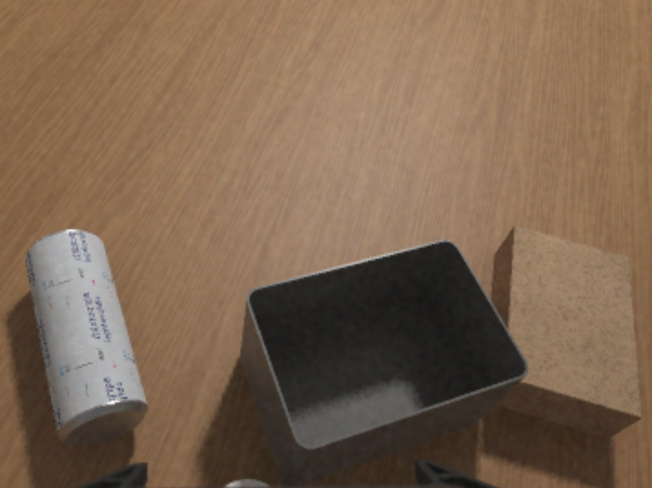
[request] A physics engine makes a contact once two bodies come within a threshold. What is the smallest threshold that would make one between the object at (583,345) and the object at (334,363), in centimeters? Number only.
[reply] 0.5
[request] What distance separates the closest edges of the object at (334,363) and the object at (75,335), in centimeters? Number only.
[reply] 6.8
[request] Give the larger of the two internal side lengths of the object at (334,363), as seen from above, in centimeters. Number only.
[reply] 14.3
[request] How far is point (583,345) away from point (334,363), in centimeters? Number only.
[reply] 16.9
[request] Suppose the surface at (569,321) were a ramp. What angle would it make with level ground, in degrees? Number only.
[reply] 0
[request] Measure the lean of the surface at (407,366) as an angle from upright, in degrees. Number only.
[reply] 90
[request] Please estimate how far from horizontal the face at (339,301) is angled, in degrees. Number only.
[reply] 90
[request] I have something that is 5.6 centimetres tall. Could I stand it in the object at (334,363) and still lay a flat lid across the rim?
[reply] Yep.
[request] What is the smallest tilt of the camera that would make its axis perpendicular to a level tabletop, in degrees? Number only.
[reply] 35
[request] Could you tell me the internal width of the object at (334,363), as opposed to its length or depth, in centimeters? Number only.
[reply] 9.7
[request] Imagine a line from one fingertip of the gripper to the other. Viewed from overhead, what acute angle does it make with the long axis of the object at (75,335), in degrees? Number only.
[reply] 69
